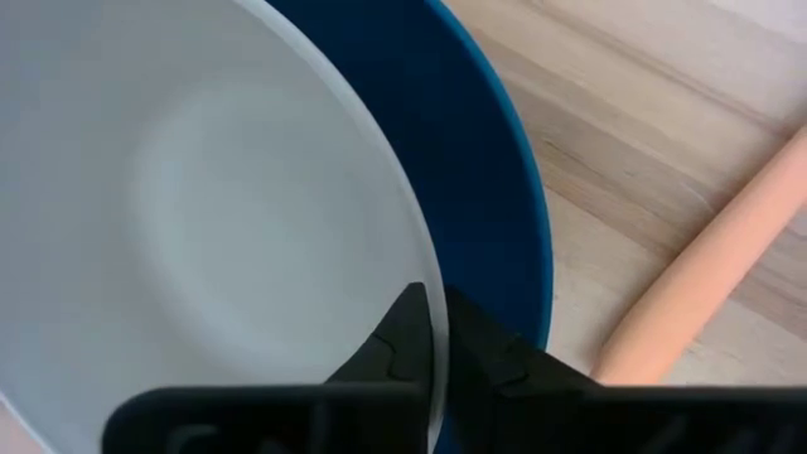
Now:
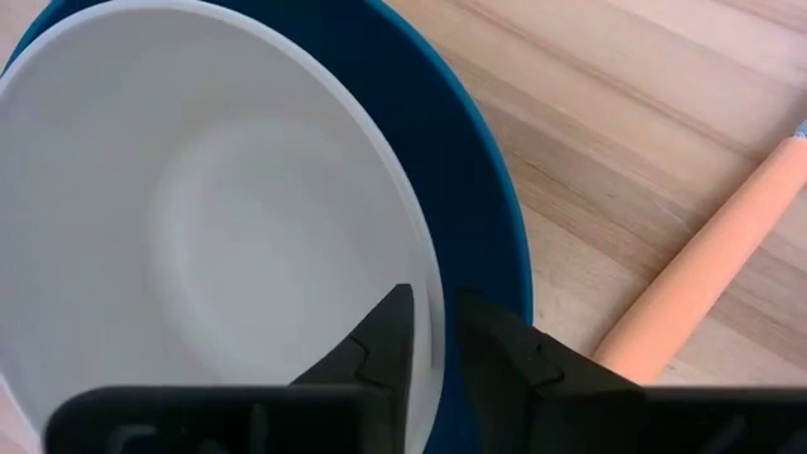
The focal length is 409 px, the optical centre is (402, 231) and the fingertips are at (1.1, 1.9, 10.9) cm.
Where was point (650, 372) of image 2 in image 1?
[663, 358]
